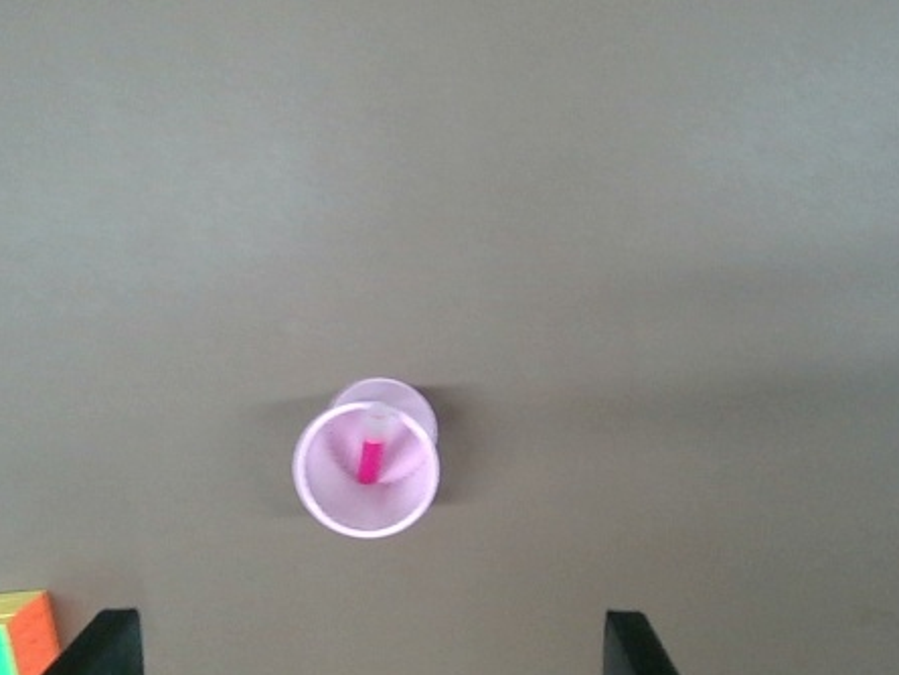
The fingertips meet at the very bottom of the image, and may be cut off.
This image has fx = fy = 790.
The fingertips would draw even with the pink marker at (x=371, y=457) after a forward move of 41.2 cm.
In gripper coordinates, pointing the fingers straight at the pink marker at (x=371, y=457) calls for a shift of 2.9 cm to the left and 4.3 cm down.
